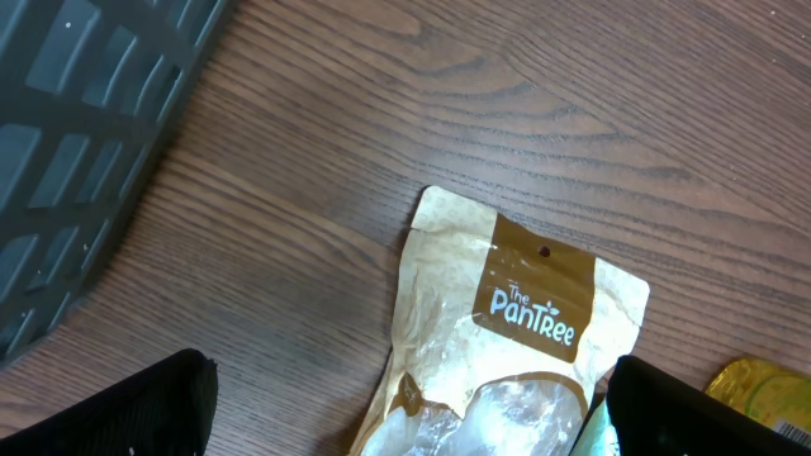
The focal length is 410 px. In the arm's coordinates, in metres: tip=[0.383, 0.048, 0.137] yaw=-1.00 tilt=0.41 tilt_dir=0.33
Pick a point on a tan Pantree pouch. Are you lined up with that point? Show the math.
Tan Pantree pouch: at (520, 310)
Going straight down, the gripper lands at: (377, 272)
Offset right in the picture ≈ 0.073 m
Offset up in the picture ≈ -0.015 m
Picture right, in the arm's axes = (cos(yaw), sin(yaw)) = (cos(-1.00), sin(-1.00)) = (0.540, -0.841)
Picture up, in the arm's axes = (-sin(yaw), cos(yaw)) = (0.841, 0.540)
Move = offset right × picture right + offset up × picture up = 0.073 × (0.540, -0.841) + (-0.015) × (0.841, 0.540) = (0.027, -0.069) m
Goal = tip + move = (0.383, 0.048) + (0.027, -0.069) = (0.410, -0.021) m
Length of the move = √(0.027² + (-0.069)²) = 0.074 m
Lined up (within 0.02 m)? 0.074 ≥ 0.02, so no
